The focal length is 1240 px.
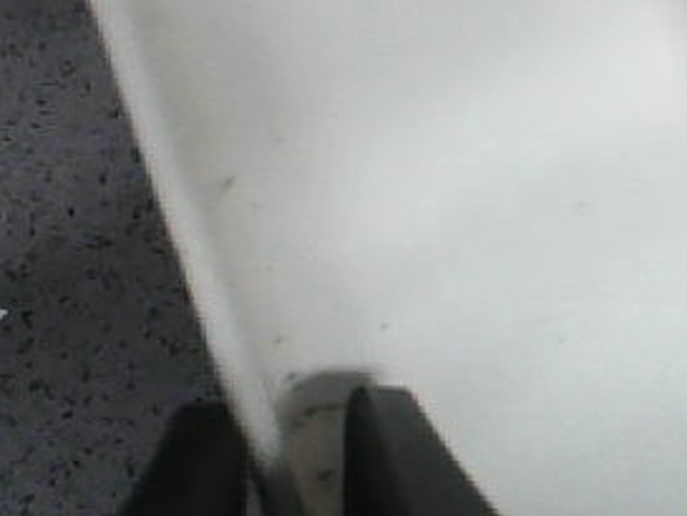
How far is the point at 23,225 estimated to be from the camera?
0.251 metres

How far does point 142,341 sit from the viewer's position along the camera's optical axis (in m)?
0.255

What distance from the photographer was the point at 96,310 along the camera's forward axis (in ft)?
0.829

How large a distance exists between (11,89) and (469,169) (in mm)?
136

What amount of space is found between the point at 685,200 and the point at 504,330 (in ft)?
0.103

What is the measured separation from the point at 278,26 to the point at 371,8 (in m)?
0.011

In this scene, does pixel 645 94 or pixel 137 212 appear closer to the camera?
pixel 645 94

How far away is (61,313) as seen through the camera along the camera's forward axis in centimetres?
25.1

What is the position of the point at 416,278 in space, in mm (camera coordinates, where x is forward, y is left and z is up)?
(141, -8, -2)

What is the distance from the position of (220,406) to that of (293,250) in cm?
3.2

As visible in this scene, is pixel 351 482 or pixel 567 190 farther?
pixel 567 190

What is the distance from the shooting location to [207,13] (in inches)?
5.50

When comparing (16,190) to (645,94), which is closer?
(645,94)

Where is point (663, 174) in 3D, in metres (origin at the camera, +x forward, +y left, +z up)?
(0.156, -0.039, 0.010)

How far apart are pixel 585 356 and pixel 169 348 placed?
0.124 m

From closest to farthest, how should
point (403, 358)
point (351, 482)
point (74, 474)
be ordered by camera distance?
point (351, 482) < point (403, 358) < point (74, 474)

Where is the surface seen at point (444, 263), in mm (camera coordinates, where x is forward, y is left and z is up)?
(144, -12, -1)

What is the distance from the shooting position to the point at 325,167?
0.469ft

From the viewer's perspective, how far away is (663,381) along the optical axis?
0.155 meters

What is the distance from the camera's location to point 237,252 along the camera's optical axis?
0.141 meters

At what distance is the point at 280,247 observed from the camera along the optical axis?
0.140 metres

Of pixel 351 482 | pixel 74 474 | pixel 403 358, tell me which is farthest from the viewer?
pixel 74 474

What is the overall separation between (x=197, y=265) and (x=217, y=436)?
0.045m
